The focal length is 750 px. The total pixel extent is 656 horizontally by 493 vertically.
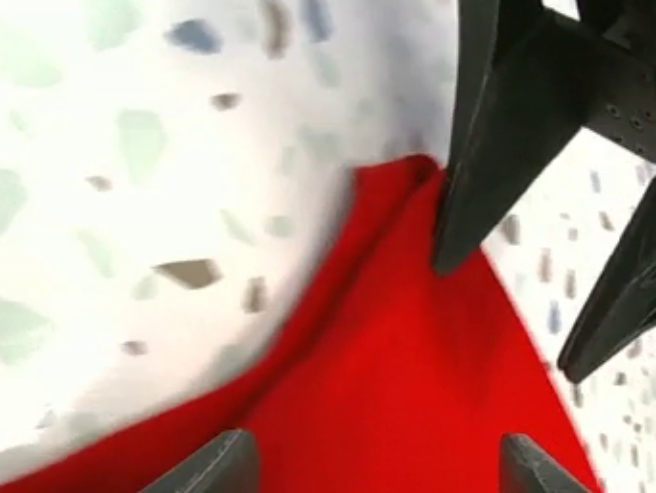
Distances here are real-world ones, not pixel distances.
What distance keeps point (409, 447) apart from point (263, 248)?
80 millimetres

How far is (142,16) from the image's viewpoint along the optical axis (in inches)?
7.81

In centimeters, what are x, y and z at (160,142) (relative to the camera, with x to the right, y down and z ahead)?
(-4.1, -2.5, 19.5)

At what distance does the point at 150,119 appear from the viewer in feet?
0.64

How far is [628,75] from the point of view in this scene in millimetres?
229

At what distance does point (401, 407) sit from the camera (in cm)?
23.7

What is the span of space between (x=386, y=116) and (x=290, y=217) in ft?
0.23

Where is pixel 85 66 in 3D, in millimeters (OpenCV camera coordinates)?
(-55, -41, 183)

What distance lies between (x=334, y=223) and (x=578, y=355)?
0.284 ft

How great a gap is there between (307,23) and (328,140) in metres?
0.04

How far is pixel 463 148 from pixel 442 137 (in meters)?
0.07

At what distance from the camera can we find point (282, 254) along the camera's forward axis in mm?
221

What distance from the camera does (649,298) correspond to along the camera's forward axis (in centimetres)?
20.8

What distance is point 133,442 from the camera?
0.17 m

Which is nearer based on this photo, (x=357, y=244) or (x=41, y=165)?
(x=41, y=165)

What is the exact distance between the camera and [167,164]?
0.641 ft

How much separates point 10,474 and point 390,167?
158 millimetres

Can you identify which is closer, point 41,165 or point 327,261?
point 41,165

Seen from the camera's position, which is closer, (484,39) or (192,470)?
(192,470)

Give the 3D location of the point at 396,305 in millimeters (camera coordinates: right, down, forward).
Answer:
(22, 19, 243)

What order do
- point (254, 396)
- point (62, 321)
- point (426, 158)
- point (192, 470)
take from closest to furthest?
point (192, 470)
point (62, 321)
point (254, 396)
point (426, 158)

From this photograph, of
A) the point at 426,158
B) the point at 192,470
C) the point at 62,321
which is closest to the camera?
the point at 192,470

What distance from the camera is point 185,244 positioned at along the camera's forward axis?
0.638 feet
